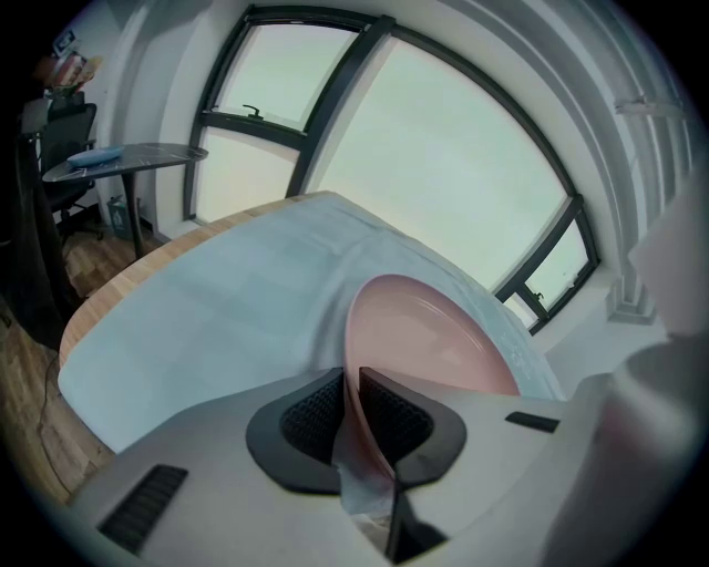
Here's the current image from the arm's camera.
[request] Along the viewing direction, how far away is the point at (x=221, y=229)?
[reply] roughly 159 millimeters
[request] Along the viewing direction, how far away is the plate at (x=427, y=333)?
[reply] roughly 185 millimeters
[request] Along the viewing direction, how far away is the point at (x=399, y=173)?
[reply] roughly 801 millimeters
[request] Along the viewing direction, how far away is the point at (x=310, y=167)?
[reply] roughly 780 millimeters
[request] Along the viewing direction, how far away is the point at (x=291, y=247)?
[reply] roughly 200 millimeters
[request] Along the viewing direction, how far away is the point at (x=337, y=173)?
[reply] roughly 841 millimeters
